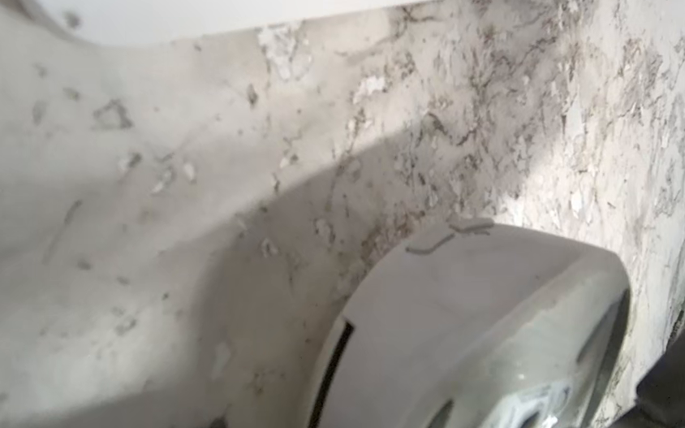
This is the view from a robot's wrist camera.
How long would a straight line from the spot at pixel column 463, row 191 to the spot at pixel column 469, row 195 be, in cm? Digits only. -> 0.5
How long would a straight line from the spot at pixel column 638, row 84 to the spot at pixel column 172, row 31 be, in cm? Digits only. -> 31.0
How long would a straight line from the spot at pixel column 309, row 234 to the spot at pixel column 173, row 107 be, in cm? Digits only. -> 3.9
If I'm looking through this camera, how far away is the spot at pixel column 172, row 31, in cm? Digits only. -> 8.0
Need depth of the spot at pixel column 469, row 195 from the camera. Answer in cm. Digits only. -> 16.7
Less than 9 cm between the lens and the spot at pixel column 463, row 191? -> no
